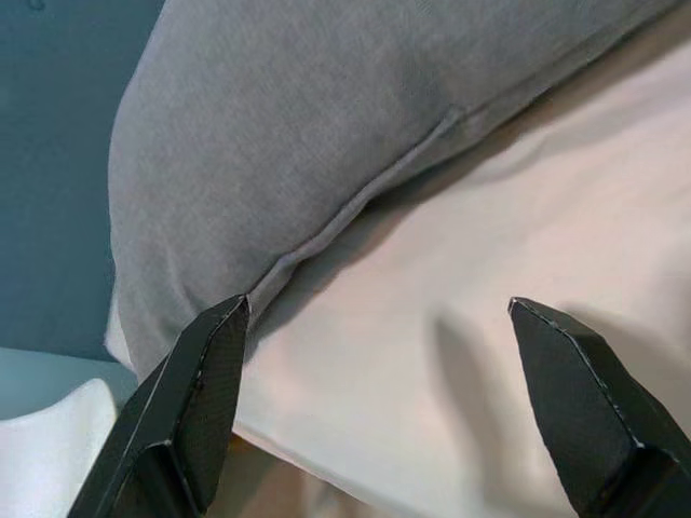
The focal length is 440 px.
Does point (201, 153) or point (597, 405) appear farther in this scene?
point (201, 153)

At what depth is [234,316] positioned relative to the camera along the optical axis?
0.098 metres

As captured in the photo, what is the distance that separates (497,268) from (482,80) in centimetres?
6.9

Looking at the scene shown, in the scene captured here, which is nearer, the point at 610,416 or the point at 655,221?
the point at 610,416

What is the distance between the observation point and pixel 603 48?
14.6 centimetres

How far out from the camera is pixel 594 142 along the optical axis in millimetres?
156

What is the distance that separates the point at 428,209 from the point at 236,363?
0.120 meters

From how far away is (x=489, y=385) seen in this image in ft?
0.500

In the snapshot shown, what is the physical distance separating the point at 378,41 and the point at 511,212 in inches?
3.17

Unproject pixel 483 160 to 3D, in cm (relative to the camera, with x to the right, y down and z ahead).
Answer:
(5.6, -3.8, 17.9)

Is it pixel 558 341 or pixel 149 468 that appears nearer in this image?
pixel 149 468

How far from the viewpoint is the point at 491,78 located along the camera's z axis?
0.486 ft

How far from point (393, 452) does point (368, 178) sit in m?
0.113

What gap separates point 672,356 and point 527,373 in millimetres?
45

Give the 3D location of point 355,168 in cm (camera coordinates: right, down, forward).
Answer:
(0.4, -3.2, 16.7)

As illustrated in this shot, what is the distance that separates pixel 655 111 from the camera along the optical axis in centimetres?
14.3

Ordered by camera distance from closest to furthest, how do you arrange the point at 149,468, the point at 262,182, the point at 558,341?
the point at 149,468, the point at 558,341, the point at 262,182

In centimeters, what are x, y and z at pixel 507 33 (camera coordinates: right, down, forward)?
(5.1, -6.9, 13.7)

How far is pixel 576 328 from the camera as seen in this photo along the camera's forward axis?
89 mm

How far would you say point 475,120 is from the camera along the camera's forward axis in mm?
163

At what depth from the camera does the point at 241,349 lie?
0.331 feet

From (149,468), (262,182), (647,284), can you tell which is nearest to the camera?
(149,468)

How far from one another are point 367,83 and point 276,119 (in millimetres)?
34
